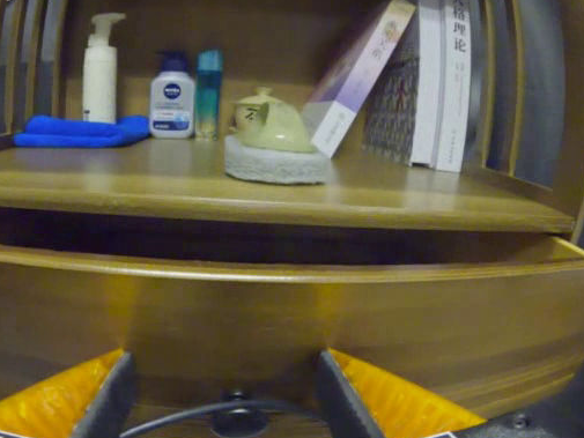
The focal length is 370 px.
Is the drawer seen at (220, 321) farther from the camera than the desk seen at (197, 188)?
No
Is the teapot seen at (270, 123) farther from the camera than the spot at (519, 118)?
No
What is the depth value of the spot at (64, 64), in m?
0.434m
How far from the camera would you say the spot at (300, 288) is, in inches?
5.3in
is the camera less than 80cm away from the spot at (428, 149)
Yes
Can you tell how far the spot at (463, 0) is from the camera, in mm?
332mm
